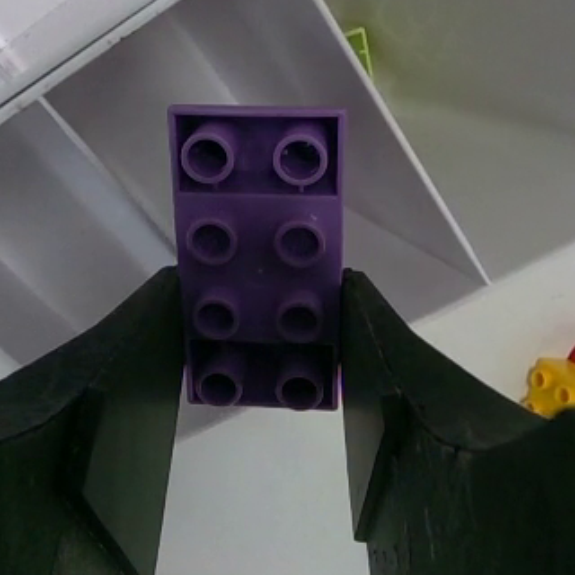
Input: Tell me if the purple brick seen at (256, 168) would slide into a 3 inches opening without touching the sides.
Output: Yes.
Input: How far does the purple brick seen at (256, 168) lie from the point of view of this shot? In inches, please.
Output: 5
